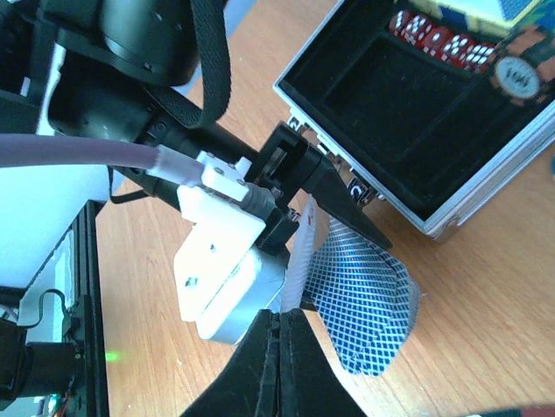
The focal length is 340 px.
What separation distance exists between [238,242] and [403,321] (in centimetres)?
9.2

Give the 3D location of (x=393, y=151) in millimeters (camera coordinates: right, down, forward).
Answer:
(83, -41, 244)

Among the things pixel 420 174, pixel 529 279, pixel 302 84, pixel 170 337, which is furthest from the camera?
pixel 170 337

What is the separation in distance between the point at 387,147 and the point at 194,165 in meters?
0.18

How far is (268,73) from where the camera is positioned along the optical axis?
15.43 inches

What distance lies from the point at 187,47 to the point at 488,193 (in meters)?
0.18

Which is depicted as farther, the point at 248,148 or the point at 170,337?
the point at 170,337

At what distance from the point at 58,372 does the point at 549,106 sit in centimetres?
53.6

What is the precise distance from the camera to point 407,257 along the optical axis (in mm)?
223

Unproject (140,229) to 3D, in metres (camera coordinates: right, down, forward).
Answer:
(-0.191, 0.029, 0.478)

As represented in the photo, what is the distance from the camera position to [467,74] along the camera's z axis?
21.6cm

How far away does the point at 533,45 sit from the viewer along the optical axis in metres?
0.17

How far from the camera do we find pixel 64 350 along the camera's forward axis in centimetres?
43.3

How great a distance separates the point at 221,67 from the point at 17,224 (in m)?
0.68

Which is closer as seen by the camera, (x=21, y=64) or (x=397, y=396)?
(x=21, y=64)

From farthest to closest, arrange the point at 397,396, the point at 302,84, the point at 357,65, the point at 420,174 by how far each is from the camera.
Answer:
1. the point at 302,84
2. the point at 357,65
3. the point at 420,174
4. the point at 397,396

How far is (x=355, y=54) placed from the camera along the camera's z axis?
284 millimetres

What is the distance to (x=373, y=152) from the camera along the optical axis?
0.23m

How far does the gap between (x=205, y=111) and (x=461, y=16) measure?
188 millimetres

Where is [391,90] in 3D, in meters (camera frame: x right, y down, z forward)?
(0.089, -0.092, 0.264)

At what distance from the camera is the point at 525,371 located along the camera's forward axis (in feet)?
0.55

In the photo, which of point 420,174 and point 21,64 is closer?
point 21,64

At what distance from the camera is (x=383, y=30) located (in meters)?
0.27
